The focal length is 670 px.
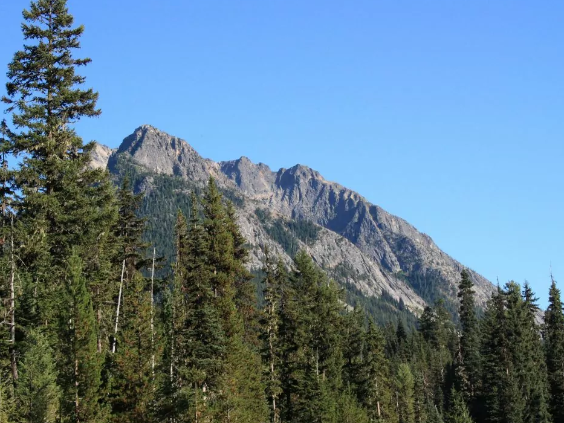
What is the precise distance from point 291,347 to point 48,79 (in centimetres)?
2800

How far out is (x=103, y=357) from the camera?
31.0 m

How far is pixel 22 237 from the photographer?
29678 millimetres

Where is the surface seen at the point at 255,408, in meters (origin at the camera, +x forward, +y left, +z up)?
(42.48, 1.71, -12.58)

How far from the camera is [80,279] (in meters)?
29.5

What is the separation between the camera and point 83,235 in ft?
108

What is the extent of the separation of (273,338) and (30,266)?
23.3 m

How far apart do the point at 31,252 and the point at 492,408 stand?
65.7 meters

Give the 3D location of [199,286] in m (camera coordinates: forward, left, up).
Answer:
(42.63, 5.34, -4.81)

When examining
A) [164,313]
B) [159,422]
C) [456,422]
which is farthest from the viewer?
[456,422]

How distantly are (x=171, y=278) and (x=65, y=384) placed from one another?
872 inches

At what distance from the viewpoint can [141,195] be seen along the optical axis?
4927 centimetres

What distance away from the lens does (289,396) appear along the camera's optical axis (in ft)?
170

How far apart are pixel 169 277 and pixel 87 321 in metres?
23.2

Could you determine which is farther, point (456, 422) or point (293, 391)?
point (456, 422)

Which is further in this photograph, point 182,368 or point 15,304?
point 182,368

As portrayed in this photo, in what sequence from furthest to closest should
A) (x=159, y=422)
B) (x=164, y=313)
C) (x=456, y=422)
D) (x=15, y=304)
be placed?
1. (x=456, y=422)
2. (x=164, y=313)
3. (x=159, y=422)
4. (x=15, y=304)

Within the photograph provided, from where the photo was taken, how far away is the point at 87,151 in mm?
34769

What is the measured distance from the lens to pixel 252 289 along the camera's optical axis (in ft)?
173

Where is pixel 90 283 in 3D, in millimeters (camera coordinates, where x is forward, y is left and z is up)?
(33659, 9841, -3715)

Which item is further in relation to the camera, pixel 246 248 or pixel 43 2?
pixel 246 248

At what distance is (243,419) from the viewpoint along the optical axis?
126 feet

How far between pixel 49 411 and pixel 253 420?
1622 centimetres
